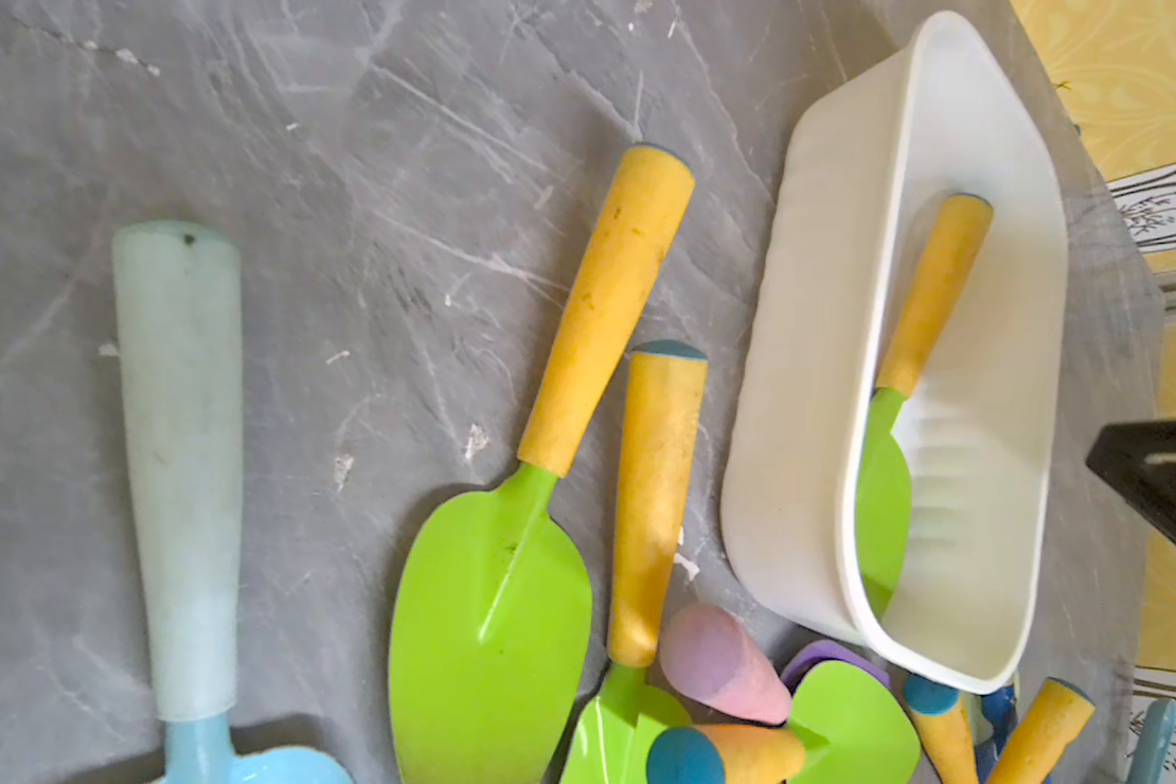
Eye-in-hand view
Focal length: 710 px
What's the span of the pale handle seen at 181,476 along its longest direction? Approximately 103 millimetres
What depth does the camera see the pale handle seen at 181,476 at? Approximately 155 millimetres
